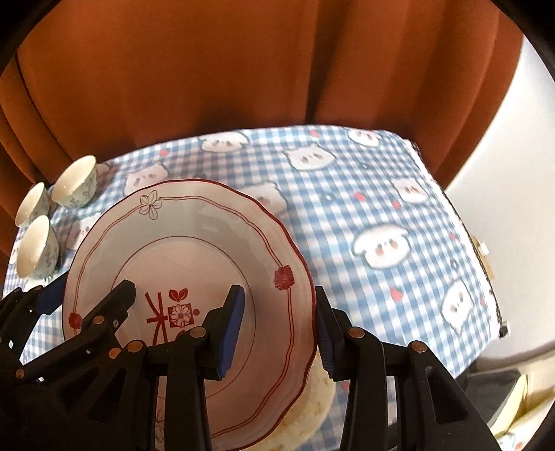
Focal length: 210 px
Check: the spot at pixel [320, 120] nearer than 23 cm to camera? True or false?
False

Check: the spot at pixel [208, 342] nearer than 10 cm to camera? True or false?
True

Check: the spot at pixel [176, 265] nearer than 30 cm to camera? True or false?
True

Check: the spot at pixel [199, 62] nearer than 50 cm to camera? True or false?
True

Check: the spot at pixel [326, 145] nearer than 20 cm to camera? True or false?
False

